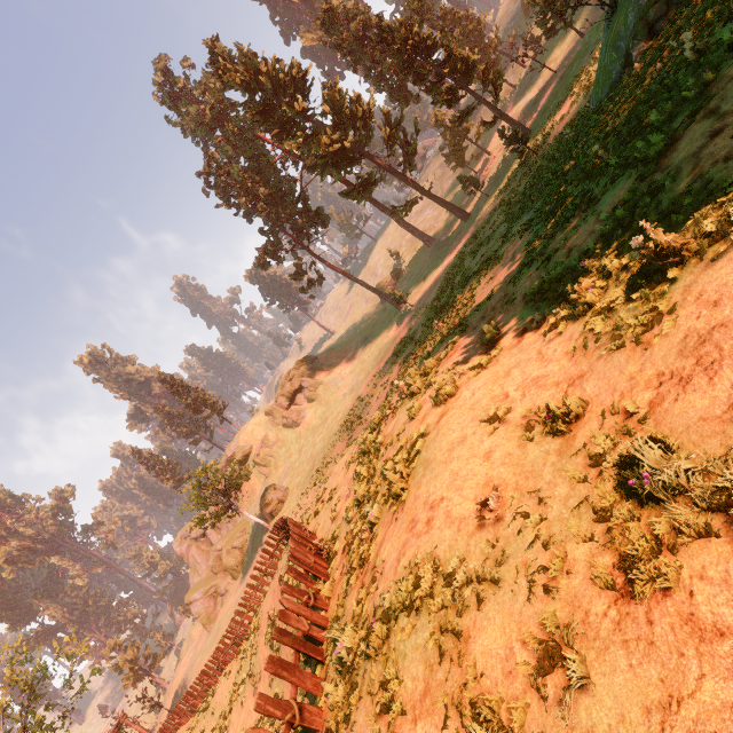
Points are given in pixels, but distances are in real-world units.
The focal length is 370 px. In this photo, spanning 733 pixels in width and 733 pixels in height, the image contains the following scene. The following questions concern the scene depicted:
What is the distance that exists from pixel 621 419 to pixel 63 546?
109166 millimetres

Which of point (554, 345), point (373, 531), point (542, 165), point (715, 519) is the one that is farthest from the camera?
point (542, 165)

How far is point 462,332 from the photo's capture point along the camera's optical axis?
13.9 m

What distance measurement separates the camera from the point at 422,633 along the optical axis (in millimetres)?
4883

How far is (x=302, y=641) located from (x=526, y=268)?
12.7 m

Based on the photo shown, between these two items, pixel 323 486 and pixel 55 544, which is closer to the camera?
pixel 323 486

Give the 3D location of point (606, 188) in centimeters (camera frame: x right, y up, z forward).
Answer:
(681, 505, 1040)

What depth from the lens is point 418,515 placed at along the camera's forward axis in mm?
6488

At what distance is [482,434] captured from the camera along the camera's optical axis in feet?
22.3

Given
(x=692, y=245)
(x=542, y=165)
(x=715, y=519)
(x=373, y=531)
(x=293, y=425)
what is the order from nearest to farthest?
(x=715, y=519)
(x=692, y=245)
(x=373, y=531)
(x=542, y=165)
(x=293, y=425)

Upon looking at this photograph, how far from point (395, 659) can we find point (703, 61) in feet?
47.6

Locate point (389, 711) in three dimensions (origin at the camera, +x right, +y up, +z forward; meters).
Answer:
(0.29, -4.25, 4.51)

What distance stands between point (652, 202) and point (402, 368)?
66.3 feet

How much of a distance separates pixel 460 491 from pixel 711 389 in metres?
3.52

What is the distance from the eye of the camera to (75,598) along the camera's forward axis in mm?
74312

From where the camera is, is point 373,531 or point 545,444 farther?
point 373,531

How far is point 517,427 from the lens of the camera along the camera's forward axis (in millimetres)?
6402

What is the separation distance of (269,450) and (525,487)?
52006mm

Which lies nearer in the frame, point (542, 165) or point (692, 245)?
point (692, 245)

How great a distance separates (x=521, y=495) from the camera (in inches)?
206

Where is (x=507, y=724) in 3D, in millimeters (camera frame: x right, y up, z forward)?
(1349, -3414, 3496)

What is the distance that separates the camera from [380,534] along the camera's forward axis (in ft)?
25.5

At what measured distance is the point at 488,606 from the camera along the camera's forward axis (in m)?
4.43
